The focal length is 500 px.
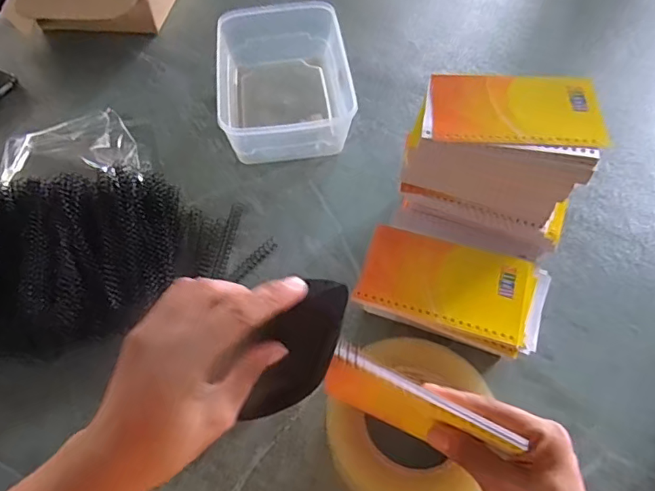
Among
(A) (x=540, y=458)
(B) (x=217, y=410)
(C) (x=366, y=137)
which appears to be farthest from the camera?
(C) (x=366, y=137)

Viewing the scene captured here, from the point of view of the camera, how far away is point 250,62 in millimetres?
707

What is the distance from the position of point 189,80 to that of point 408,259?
461 millimetres

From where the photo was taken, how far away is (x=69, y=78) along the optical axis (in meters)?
0.735

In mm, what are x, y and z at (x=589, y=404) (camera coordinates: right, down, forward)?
(227, 139, 461)

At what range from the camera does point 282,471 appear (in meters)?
0.419

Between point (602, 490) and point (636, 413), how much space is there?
3.14 inches

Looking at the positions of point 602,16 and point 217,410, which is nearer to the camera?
point 217,410

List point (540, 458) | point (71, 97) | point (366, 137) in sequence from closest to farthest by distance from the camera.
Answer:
point (540, 458) < point (366, 137) < point (71, 97)

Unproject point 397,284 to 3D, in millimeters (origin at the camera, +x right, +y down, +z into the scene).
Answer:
(58, 33, 430)

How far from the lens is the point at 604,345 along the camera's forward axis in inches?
19.58

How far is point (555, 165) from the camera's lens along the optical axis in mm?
407

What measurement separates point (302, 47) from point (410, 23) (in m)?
0.186

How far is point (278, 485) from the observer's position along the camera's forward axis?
41.4 cm

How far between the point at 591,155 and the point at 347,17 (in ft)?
1.705

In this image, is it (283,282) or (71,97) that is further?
(71,97)

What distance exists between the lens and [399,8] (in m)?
0.814

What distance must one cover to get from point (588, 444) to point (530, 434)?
0.160 metres

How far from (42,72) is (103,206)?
41.0 cm

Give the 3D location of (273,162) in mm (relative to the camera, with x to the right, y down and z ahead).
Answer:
(-68, -102, 613)

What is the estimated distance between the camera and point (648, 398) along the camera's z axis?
0.467m

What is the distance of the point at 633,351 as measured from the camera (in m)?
0.496

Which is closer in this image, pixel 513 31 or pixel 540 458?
pixel 540 458
